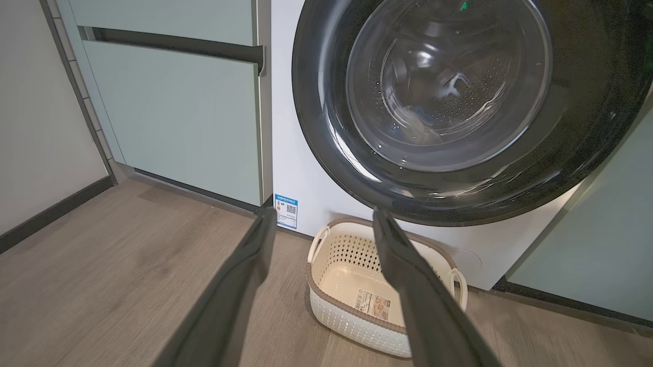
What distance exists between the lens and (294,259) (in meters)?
0.68

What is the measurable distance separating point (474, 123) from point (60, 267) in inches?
40.37

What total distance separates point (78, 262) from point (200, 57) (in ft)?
2.09

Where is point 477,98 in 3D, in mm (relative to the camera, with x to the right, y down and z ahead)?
(250, -131, 403)

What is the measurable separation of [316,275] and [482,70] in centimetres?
51.1

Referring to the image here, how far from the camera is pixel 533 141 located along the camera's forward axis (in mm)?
374

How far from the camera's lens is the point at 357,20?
1.284ft

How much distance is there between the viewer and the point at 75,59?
0.64 meters

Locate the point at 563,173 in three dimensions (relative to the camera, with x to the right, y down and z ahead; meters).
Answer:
(0.365, -0.009, 0.367)

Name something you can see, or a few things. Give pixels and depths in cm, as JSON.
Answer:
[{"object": "white front-loading washing machine", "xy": [327, 214], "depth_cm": 64.4}]

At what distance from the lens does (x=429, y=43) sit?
39.1cm

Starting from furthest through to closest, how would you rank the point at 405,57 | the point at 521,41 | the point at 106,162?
the point at 106,162 > the point at 405,57 > the point at 521,41

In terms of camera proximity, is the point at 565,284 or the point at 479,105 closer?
the point at 479,105

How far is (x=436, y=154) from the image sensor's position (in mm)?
468

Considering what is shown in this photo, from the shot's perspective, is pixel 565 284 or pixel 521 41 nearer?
pixel 521 41

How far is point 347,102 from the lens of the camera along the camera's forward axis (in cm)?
47.6

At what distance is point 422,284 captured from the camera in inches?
2.56

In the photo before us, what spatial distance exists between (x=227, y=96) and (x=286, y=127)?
148mm
